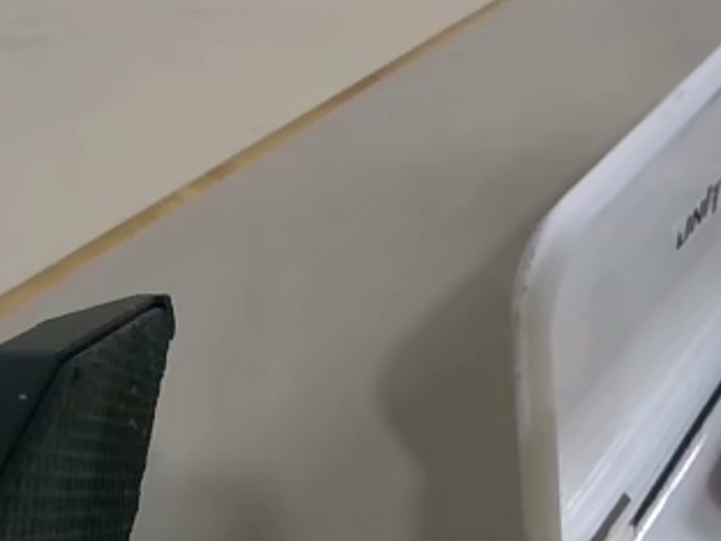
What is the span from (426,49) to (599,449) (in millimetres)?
246

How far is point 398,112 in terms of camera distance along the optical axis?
0.36 metres

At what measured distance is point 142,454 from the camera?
0.10 meters

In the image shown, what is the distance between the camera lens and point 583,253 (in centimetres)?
14.8

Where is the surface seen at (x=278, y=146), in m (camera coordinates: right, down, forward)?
(-0.031, -0.047, 0.349)

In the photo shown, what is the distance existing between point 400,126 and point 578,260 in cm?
21.5

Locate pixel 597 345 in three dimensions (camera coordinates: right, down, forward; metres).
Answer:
(0.044, 0.014, 0.170)

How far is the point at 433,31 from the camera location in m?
0.41

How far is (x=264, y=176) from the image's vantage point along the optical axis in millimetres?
335

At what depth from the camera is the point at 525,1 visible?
0.43 meters

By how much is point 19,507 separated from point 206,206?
0.26m

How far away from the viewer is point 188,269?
29.5cm

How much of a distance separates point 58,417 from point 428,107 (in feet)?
1.00

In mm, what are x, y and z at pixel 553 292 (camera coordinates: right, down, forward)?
(30, 3, 142)

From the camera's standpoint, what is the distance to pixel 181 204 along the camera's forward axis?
1.058 feet

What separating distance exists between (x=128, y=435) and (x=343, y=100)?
0.29m

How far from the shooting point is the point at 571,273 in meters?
0.14
